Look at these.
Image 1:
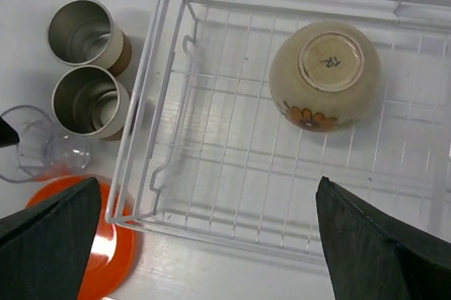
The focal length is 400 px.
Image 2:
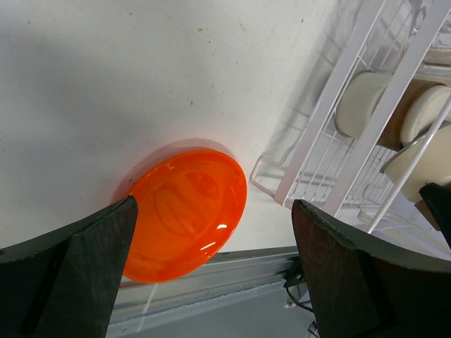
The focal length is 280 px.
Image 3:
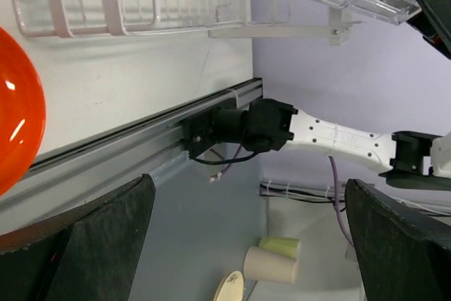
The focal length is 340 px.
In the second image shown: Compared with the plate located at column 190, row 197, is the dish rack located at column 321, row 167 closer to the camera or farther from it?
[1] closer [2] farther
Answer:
[2]
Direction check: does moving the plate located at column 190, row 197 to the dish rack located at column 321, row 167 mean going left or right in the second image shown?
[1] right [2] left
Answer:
[1]
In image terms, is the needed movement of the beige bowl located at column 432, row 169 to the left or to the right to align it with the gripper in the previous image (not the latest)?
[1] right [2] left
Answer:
[2]
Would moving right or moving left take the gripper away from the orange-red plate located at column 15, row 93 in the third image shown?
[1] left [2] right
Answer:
[2]
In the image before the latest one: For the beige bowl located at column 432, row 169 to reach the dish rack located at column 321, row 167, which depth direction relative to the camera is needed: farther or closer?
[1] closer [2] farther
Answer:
[2]
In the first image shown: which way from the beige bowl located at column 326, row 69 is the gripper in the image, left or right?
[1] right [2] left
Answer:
[2]
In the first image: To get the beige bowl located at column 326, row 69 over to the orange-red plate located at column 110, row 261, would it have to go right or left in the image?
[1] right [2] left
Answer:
[2]
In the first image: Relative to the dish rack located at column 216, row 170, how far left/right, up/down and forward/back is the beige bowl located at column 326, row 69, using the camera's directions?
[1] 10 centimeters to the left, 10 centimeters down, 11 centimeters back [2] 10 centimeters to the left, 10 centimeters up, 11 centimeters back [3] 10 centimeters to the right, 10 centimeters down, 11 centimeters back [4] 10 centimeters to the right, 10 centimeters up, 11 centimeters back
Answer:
[4]
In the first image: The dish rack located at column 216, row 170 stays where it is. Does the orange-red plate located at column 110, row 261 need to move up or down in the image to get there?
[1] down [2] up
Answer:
[2]
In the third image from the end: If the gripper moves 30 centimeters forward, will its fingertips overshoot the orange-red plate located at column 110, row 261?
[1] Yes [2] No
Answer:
[1]
